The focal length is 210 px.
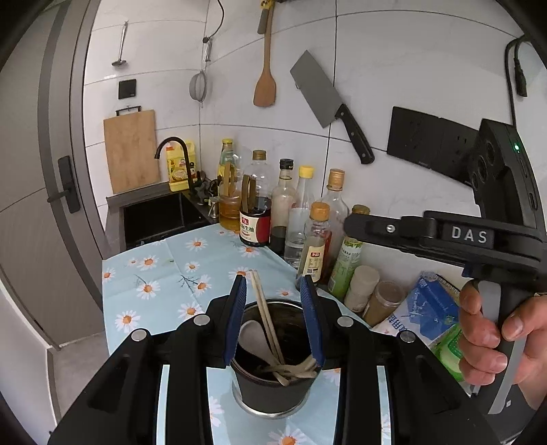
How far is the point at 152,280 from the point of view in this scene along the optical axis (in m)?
0.445

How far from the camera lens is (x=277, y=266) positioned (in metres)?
0.526

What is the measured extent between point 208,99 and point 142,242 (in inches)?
28.56

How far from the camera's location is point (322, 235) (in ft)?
1.284

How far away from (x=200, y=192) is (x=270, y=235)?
0.475 m

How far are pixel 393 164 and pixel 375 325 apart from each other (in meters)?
0.306

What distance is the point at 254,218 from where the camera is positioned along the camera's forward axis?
55.0 cm

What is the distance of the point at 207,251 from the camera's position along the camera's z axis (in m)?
0.562

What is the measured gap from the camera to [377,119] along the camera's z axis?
31.1cm

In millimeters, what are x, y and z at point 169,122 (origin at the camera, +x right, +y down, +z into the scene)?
(-513, -519, 837)

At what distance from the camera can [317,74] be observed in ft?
1.159

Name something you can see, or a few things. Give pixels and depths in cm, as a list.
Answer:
- black utensil holder (270, 386): 14.1 cm
- wooden spatula (265, 85): 49.0 cm
- cleaver (318, 92): 37.6 cm
- tablecloth (164, 274): 46.8 cm
- black sink (154, 219): 91.1 cm
- white spoon (253, 337): 22.2 cm

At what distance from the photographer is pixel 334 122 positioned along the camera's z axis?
0.386m

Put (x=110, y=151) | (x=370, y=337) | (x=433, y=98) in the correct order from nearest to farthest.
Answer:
(x=370, y=337)
(x=433, y=98)
(x=110, y=151)

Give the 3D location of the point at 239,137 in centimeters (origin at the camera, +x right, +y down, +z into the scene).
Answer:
(-12.4, -31.9, 68.4)

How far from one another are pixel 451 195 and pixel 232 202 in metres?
0.553

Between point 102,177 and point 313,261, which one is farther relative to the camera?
point 102,177

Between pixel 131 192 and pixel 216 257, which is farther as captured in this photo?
pixel 131 192
